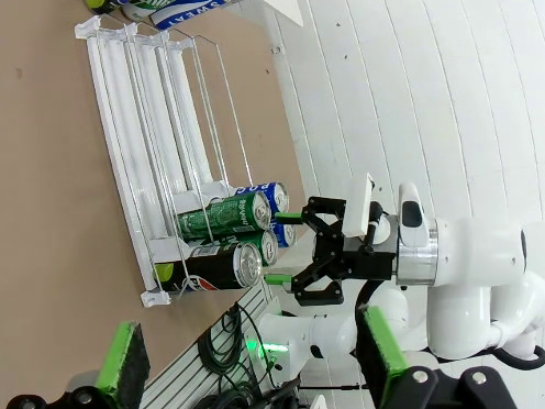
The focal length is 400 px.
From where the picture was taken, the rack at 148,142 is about 53.6 centimetres away.
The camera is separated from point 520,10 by 157.7 centimetres.
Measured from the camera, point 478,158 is 180.4 centimetres away.
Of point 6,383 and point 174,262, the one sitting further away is point 174,262.
